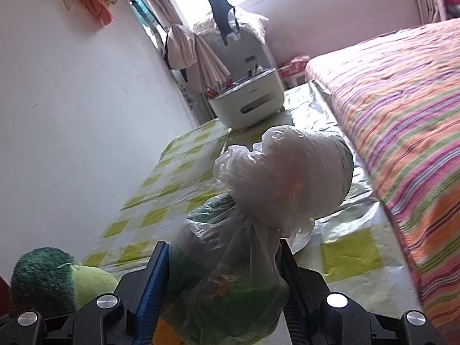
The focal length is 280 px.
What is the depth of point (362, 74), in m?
0.714
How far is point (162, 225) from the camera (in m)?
0.503
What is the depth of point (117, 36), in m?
1.230
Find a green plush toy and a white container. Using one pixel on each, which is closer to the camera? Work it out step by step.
Green plush toy: at (50, 283), depth ≈ 19.7 cm
White container: at (254, 99), depth ≈ 71.8 cm
Depths: 19.7 < 71.8
Answer: green plush toy
